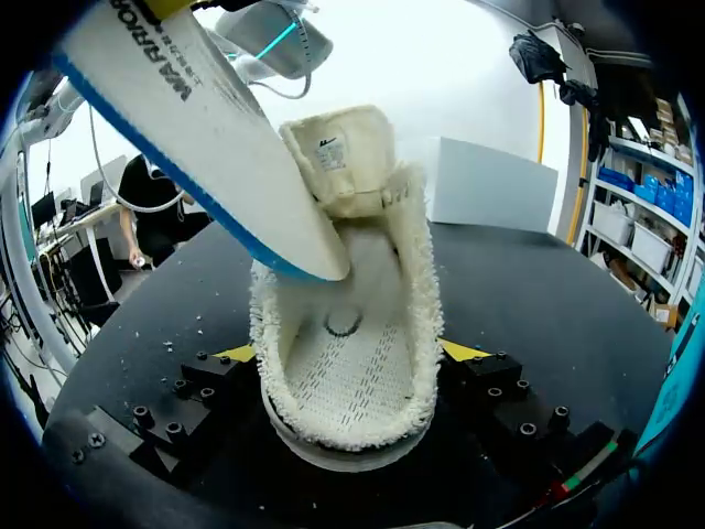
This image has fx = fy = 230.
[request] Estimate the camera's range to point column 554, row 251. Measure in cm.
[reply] Relative to the camera, point column 554, row 251 sits at a depth of 29 cm.
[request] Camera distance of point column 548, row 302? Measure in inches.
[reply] The camera is separated from point column 548, row 302 by 7 in.
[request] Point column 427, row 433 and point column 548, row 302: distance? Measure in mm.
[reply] Measured point to point, point column 427, row 433 and point column 548, row 302 are 181 mm apart.
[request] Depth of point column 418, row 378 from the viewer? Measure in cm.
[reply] From the viewpoint of this photo, point column 418, row 378 is 7 cm away.
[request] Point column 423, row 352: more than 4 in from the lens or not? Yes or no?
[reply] no
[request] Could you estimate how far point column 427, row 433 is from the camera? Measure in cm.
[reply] The estimated depth of point column 427, row 433 from the camera is 8 cm.
